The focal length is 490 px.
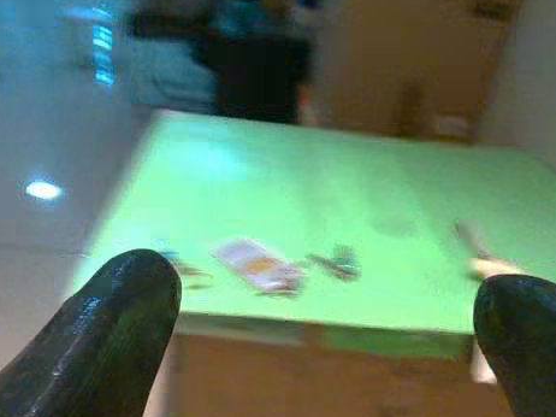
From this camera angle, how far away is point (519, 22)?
898 millimetres

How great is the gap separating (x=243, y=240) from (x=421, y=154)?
431mm

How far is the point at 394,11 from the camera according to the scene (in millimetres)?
910

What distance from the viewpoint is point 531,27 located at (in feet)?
2.84

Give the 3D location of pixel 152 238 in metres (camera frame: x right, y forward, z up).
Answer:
(-0.120, 0.474, -0.029)

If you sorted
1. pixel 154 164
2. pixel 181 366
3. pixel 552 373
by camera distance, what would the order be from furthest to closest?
1. pixel 154 164
2. pixel 181 366
3. pixel 552 373

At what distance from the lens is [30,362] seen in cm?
6.3

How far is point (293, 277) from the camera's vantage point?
435 millimetres

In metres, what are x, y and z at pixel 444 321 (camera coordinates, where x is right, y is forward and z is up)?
(0.143, 0.412, -0.097)

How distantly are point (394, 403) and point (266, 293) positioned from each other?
0.23 metres

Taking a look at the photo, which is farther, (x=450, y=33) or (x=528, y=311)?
(x=450, y=33)

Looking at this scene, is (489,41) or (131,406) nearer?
(131,406)

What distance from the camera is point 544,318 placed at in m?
0.08

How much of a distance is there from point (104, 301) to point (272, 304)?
0.34m

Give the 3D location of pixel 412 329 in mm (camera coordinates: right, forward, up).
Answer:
(112, 402, -101)

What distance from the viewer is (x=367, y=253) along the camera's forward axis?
1.617 ft

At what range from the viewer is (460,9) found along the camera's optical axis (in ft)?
2.99

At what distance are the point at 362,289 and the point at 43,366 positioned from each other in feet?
1.29

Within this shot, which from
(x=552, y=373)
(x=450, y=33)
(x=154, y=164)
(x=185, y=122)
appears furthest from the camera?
(x=450, y=33)

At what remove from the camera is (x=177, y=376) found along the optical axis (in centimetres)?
52.1

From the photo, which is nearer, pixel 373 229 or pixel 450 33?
pixel 373 229

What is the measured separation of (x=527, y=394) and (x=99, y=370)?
0.07 metres

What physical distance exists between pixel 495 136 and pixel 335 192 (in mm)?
480
